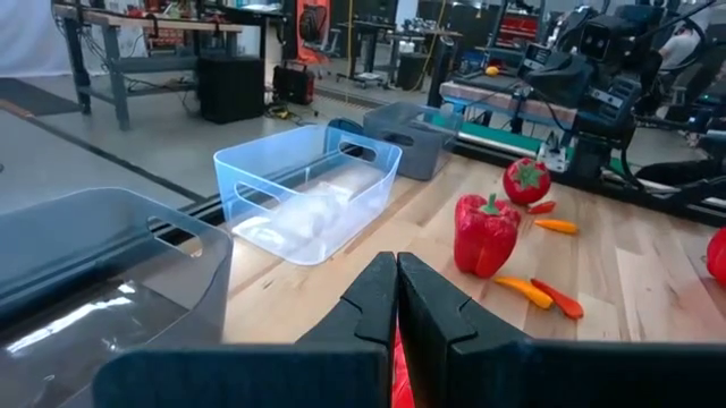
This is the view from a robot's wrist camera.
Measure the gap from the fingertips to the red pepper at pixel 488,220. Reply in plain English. About 0.262 m.
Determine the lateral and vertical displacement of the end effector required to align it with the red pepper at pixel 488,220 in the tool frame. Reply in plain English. Move 0.106 m to the right and 0.076 m down.
